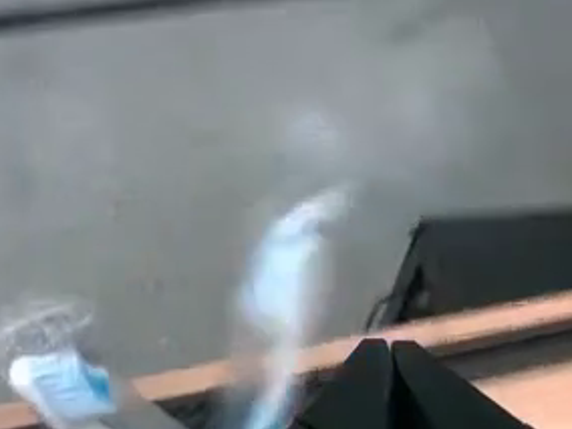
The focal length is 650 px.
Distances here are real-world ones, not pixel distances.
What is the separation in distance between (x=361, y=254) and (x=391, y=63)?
0.538 meters

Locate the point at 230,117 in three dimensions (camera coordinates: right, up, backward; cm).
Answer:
(-12.2, 21.7, -150.5)

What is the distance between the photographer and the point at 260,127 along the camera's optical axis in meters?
1.491

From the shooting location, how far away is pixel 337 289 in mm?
1293

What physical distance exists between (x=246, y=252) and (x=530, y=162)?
684 millimetres

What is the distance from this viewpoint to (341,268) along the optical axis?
1.315 metres

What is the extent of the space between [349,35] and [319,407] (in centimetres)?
164.7

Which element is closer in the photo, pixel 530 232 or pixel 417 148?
pixel 530 232

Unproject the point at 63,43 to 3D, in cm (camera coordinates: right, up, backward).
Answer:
(-52.4, 40.3, -160.0)

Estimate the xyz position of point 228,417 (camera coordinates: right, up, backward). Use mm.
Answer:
(-27, -98, -309)

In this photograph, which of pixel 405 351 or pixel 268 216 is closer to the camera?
pixel 405 351

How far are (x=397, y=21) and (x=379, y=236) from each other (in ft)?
2.081

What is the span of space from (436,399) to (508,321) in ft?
0.954

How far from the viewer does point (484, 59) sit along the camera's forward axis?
5.335ft

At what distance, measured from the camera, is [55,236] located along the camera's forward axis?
1335mm

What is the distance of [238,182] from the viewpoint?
1.415 metres

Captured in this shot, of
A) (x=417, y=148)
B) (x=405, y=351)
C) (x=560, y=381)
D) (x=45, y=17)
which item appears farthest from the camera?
(x=45, y=17)

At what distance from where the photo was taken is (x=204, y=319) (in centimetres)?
125.2

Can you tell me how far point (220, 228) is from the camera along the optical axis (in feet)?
4.445

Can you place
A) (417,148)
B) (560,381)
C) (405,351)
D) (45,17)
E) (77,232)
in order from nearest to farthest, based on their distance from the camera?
(405,351) → (560,381) → (77,232) → (417,148) → (45,17)

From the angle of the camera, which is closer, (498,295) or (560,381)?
(560,381)

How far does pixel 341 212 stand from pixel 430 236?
23.79 inches

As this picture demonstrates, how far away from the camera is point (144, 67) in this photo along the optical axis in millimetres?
1570
